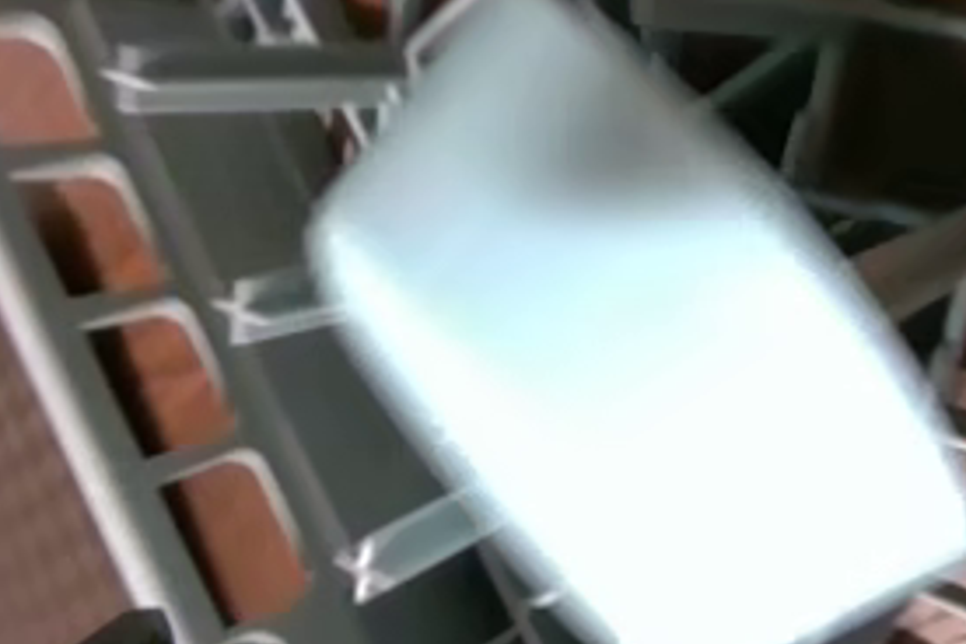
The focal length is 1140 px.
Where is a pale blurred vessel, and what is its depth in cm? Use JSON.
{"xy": [635, 376], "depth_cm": 14.3}
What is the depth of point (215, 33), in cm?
31.0
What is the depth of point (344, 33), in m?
0.299
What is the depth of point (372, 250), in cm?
16.2
